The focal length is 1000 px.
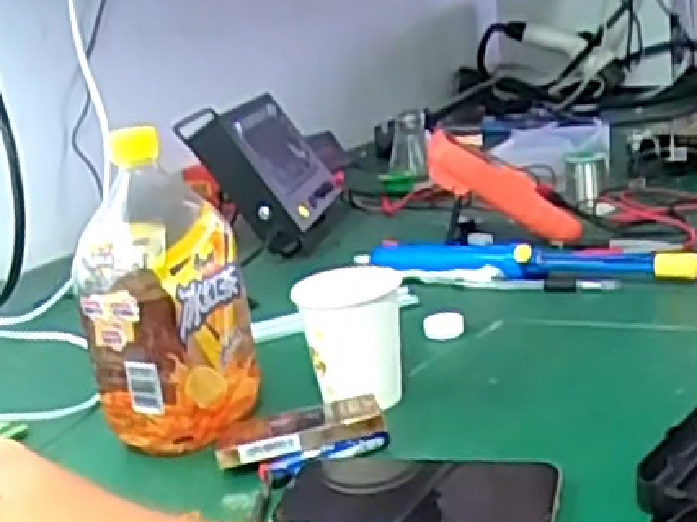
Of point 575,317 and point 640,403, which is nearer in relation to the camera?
point 640,403

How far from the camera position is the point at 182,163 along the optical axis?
1.41 metres

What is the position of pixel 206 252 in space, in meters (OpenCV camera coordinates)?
(-0.090, -0.006, 0.637)

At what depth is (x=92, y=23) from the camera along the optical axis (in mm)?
1271

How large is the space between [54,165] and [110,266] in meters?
0.68

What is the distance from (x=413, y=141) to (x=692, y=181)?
465 millimetres

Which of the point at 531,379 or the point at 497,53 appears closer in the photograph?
the point at 531,379

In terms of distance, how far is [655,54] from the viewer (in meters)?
2.00

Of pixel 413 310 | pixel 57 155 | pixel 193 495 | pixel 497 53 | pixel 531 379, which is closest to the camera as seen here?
pixel 193 495

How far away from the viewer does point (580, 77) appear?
2.11m

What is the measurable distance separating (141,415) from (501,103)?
164.9 centimetres

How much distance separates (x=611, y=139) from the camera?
1.30 m

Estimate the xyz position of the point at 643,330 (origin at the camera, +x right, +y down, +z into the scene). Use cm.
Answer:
(21.9, 5.2, 73.2)

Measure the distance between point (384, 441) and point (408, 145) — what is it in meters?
0.95

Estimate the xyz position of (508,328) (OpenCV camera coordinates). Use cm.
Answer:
(12.4, 5.3, 77.0)

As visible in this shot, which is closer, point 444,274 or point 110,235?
point 110,235

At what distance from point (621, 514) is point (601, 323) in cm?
27.8

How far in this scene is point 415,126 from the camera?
4.929 ft

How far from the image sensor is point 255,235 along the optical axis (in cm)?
105.9

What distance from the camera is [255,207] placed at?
104.8cm

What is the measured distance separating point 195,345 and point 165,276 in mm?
52

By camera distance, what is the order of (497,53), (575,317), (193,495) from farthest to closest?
(497,53)
(575,317)
(193,495)

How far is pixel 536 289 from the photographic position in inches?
33.80
